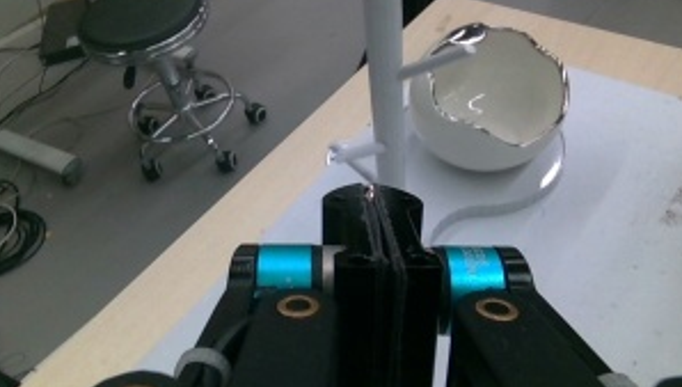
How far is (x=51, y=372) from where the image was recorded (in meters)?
0.408

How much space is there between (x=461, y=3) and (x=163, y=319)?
1.922 ft

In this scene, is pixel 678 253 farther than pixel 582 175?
No

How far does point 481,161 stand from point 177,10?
0.971 m

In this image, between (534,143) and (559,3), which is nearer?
(534,143)

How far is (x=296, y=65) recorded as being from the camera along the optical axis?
68.43 inches

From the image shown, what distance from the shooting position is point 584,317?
382 mm

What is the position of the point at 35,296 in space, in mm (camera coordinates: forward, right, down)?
(1215, -775, 261)

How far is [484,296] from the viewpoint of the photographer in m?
0.076

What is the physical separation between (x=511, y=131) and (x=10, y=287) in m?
1.305

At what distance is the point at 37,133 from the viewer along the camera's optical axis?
1638 millimetres

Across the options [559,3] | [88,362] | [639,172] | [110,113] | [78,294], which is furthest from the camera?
[559,3]

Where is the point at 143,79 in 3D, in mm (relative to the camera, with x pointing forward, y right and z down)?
(1777, -719, -415)

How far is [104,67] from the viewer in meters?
1.857

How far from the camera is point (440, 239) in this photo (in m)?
0.441

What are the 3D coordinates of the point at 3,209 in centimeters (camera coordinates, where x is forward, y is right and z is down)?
(138.5, -97.5, 4.6)

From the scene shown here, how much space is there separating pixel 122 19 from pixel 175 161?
17.82 inches

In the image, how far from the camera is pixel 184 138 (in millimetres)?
1326

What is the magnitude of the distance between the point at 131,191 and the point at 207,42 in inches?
29.43

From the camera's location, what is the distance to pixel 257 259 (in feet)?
0.288

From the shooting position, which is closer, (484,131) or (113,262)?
(484,131)

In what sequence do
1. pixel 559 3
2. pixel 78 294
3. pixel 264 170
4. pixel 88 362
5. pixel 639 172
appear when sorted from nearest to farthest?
pixel 88 362, pixel 639 172, pixel 264 170, pixel 78 294, pixel 559 3

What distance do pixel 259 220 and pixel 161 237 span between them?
905mm
